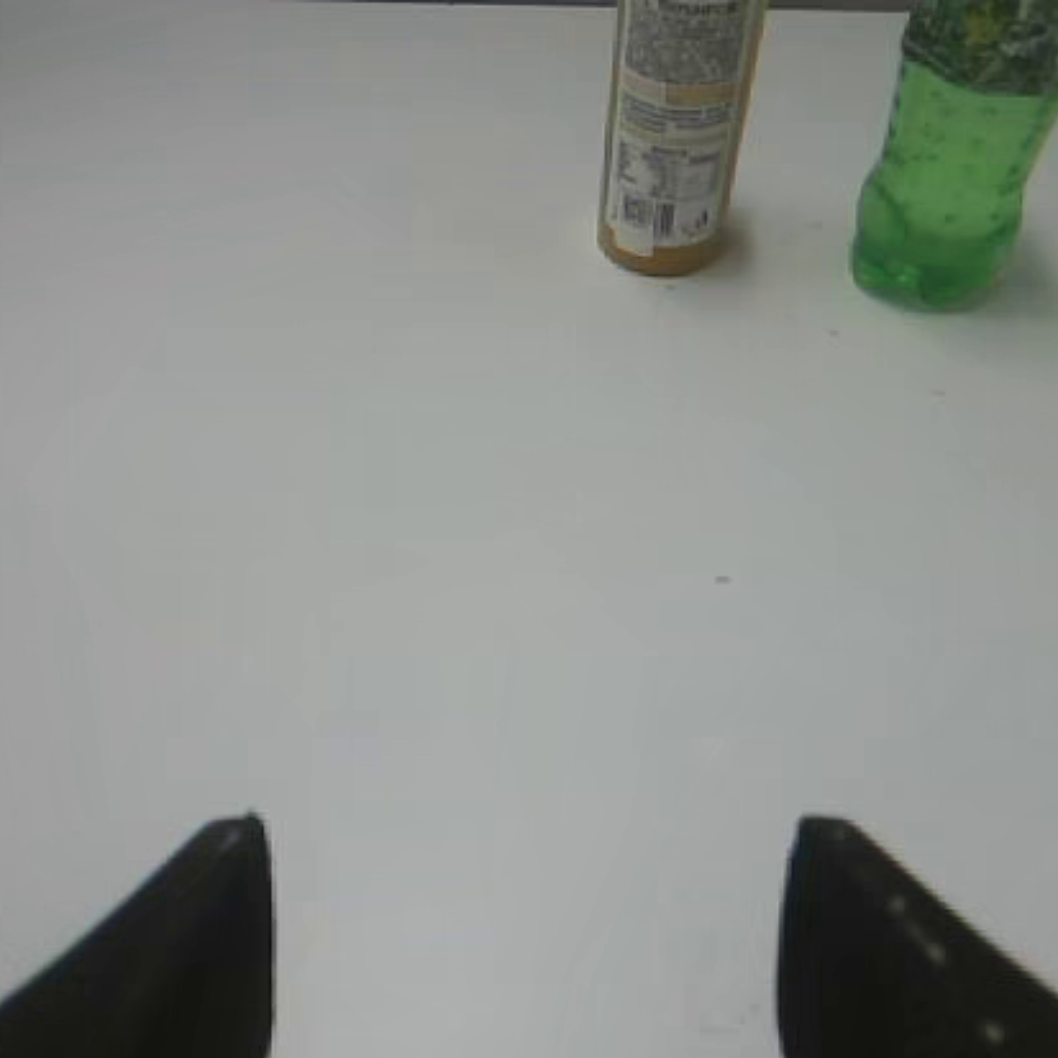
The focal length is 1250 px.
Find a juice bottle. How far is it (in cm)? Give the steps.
Pixel: (675, 154)
Edges: (605, 125), (740, 142)
Size in pixels = sqrt((740 - 605)^2 + (142 - 125)^2) = 136 px
True size ≈ 5.1 cm
Distance from the camera = focal length * true size / size in pixels = 1250 * 5.1 / 136 = 46.9 cm
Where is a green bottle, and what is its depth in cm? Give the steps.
Pixel: (956, 154)
Edges: (890, 108), (1032, 165)
Size in pixels = sqrt((1032 - 890)^2 + (165 - 108)^2) = 153 px
True size ≈ 5.5 cm
Distance from the camera = focal length * true size / size in pixels = 1250 * 5.5 / 153 = 44.9 cm
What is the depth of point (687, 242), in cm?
50.3
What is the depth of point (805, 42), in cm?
62.7
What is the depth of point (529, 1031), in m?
0.330
